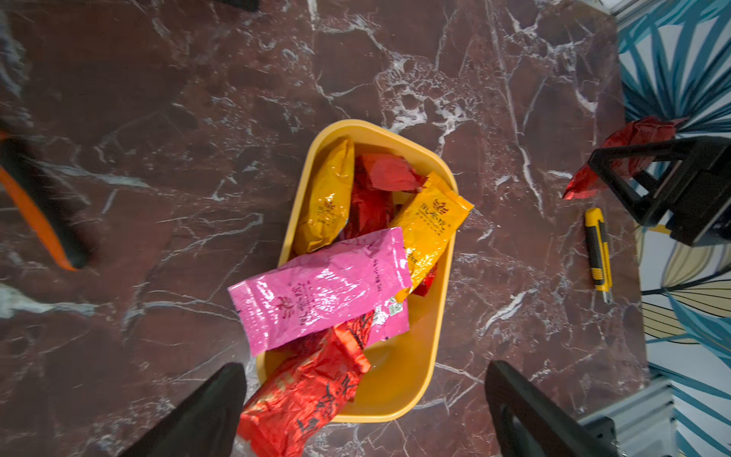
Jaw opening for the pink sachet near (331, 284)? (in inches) I'd put it at 2.2 inches.
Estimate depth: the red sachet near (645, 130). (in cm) Approximately 23.7 centimeters.
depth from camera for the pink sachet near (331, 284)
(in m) It's about 0.189 meters away.
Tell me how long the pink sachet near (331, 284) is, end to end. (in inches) I'd guess 5.3 inches.
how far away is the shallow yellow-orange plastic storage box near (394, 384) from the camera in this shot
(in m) Roughly 0.262 meters from the viewpoint.
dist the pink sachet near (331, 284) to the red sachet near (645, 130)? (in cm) About 31.5 centimeters, straight-line.
